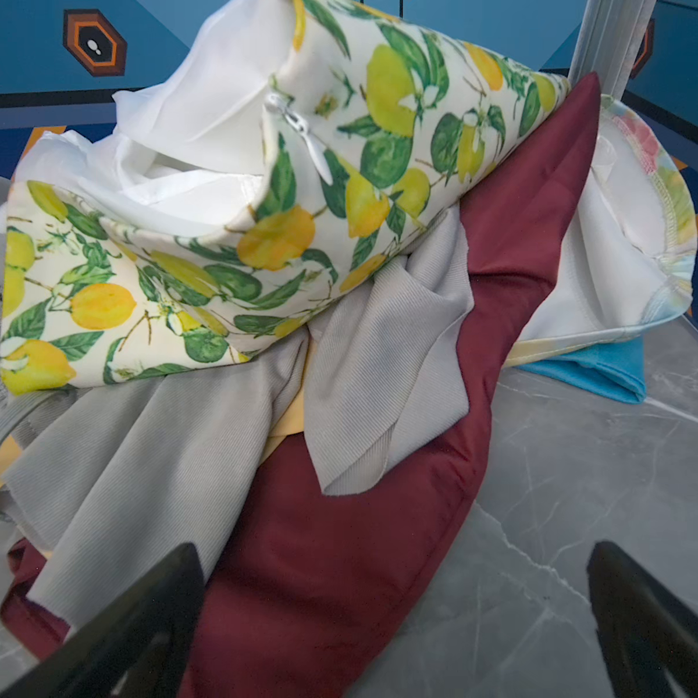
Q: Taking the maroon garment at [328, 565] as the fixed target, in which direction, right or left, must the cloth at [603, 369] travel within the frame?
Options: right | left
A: left
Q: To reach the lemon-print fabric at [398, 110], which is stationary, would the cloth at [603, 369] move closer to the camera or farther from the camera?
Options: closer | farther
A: closer
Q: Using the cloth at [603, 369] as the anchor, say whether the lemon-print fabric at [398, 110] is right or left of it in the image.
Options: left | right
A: left
